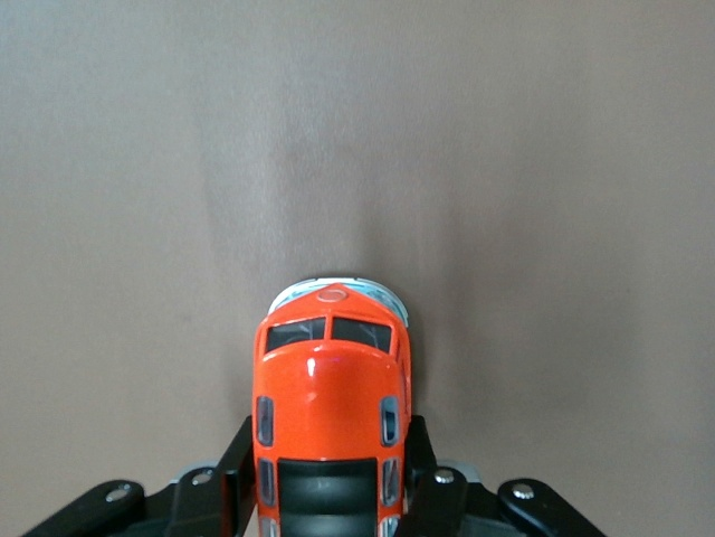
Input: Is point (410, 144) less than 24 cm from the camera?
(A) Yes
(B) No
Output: (A) Yes
